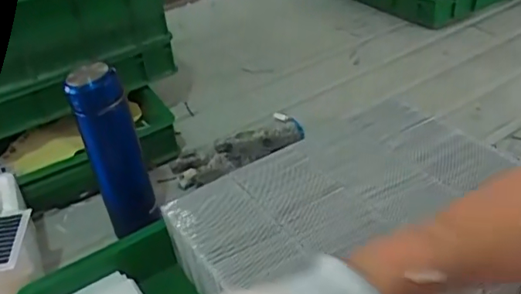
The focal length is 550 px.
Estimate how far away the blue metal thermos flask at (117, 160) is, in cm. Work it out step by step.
Edges: (84, 65), (141, 228)
Real span ~ 20.8 cm
Span in the image = sqrt((141 - 84)**2 + (228 - 65)**2) = 173 px
Distance = focal length * real span / span in the image = 550 * 20.8 / 173 = 66.1 cm
